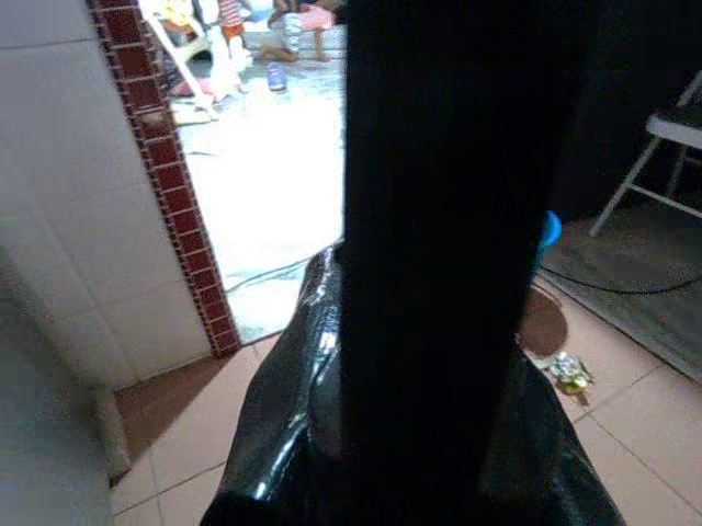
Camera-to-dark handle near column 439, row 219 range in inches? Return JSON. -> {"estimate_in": 2.1}
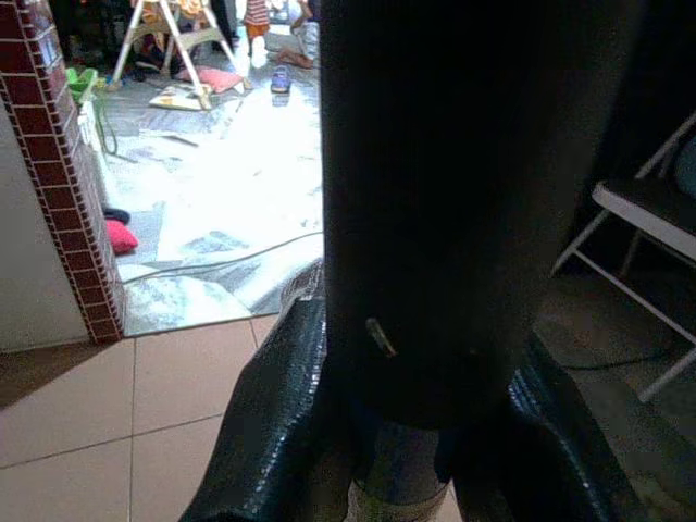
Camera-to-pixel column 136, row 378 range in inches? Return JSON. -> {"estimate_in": 39.8}
